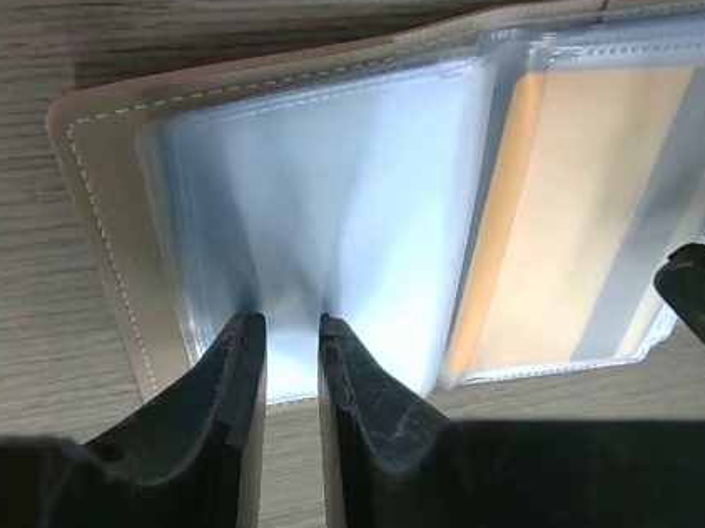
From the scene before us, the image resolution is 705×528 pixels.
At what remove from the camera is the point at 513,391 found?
8.36 inches

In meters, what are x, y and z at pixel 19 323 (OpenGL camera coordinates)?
(-0.071, -0.013, -0.136)

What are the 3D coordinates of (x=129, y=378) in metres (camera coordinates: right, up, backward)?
(-0.054, -0.028, -0.157)

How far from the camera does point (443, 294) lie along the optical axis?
156 millimetres

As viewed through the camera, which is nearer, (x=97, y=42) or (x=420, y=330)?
(x=97, y=42)

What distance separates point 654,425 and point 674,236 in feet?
0.449

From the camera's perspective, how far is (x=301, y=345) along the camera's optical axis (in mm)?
157

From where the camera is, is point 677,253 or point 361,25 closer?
point 361,25

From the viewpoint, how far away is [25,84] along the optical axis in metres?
0.104

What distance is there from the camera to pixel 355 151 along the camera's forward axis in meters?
0.125

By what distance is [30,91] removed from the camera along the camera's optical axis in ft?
0.343

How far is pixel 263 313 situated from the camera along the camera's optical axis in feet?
0.480

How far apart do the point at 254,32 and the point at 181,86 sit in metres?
0.016

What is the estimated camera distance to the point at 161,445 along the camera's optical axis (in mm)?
74

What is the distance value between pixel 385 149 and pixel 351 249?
24mm

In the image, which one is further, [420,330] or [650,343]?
[650,343]

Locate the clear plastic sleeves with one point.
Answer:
[319, 194]

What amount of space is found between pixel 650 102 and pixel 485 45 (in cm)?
3.8
